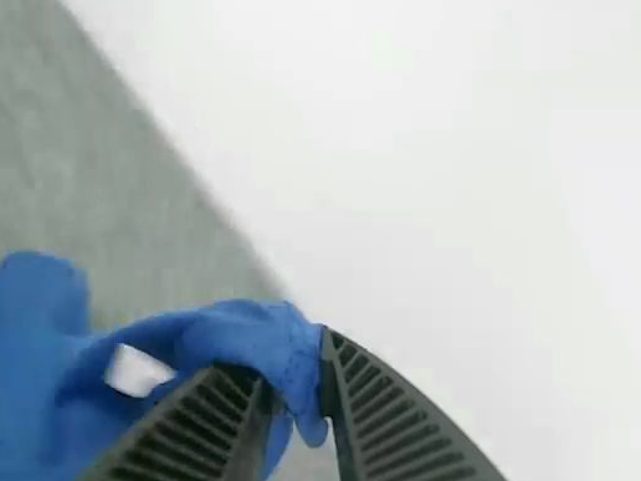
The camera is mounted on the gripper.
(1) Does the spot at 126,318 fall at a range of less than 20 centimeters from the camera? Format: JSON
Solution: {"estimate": false}
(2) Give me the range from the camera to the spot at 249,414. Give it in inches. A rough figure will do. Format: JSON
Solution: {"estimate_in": 4}
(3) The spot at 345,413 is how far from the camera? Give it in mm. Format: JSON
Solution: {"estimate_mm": 102}
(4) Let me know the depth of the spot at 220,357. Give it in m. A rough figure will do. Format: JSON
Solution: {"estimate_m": 0.12}
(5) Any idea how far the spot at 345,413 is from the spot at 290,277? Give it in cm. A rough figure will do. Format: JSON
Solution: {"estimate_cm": 48}
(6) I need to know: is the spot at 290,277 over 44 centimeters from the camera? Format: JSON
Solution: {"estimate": true}
